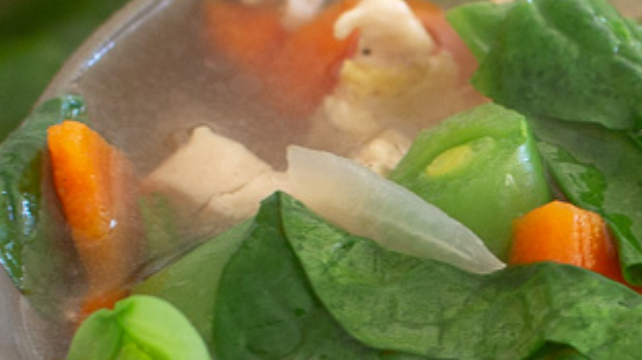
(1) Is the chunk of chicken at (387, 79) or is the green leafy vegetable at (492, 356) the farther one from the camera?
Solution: chunk of chicken
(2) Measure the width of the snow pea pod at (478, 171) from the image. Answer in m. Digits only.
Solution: 0.013
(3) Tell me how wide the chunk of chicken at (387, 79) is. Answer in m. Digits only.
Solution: 0.014
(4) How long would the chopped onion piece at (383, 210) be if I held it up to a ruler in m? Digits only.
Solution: 0.021
